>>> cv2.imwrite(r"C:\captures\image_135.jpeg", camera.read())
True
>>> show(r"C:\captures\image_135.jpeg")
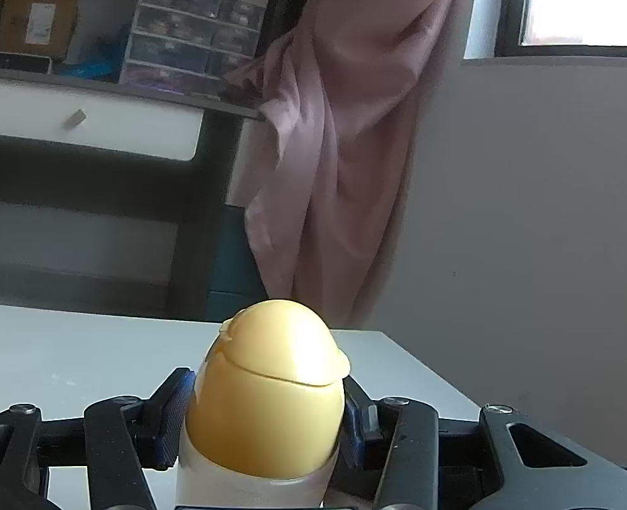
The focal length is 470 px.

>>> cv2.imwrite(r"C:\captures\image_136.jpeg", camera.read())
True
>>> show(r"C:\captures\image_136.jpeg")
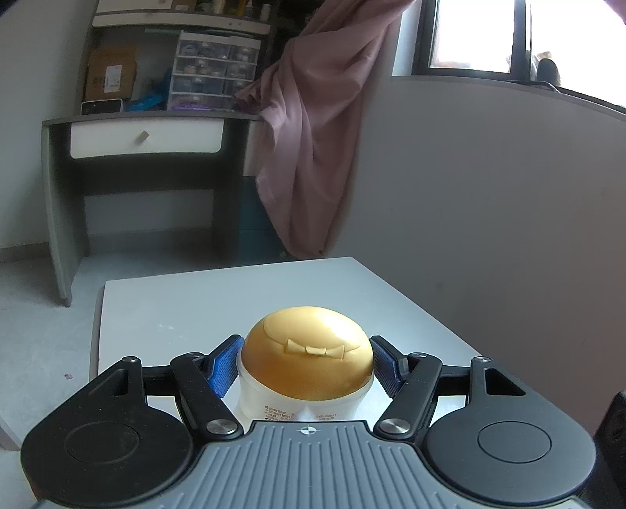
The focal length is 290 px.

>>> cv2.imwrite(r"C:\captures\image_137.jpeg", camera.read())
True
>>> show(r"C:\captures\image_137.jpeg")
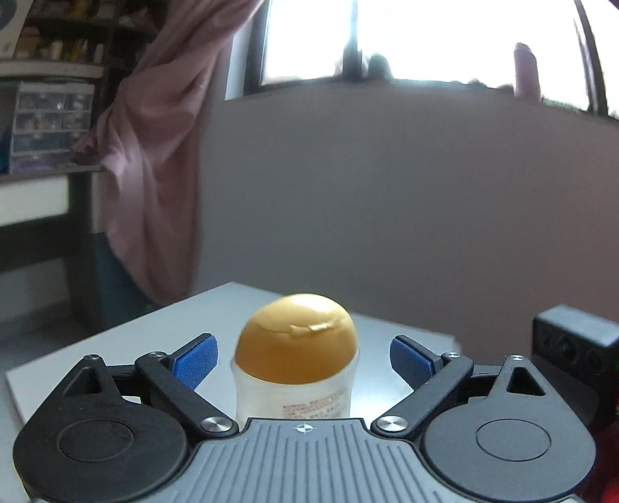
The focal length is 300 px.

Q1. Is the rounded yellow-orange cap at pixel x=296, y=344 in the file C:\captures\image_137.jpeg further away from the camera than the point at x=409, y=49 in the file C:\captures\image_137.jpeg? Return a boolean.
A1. false

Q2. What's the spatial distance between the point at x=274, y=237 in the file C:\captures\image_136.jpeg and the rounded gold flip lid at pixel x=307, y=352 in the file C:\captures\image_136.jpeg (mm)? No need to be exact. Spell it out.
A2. one thousand one hundred thirty-two millimetres

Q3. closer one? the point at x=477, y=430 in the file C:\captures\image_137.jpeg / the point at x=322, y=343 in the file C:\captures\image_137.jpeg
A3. the point at x=477, y=430 in the file C:\captures\image_137.jpeg

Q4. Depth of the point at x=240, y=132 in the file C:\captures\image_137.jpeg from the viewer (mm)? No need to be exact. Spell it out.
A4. nine hundred sixty-six millimetres

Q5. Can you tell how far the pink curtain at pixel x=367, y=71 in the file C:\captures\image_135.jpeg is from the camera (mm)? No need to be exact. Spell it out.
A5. one thousand one hundred five millimetres

